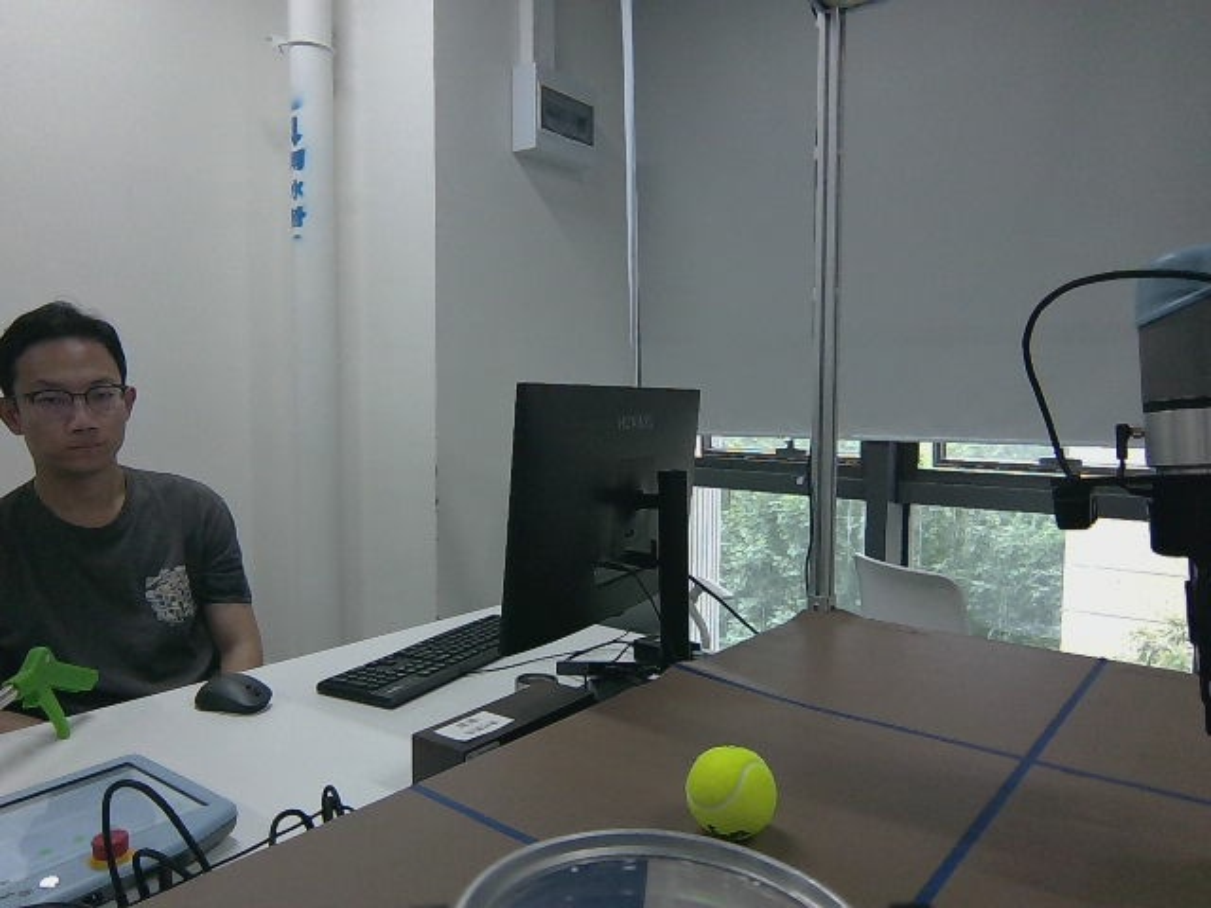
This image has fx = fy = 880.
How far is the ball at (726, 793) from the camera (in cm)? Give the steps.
Real span ≈ 6.7 cm
Edges: (685, 793), (776, 793)
Span in the image = 776 − 685 = 91 px
Depth = focal length × real span ÷ span in the image = 880 × 6.7 ÷ 91 = 64.8 cm
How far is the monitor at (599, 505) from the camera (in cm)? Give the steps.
Real span ≈ 32.3 cm
Edges: (595, 624), (605, 386)
Span in the image = √((605 − 595)² + (624 − 386)²) = 238 px
Depth = focal length × real span ÷ span in the image = 880 × 32.3 ÷ 238 = 119.4 cm
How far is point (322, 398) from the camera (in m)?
2.535
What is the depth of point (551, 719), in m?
1.019
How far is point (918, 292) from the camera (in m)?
2.480
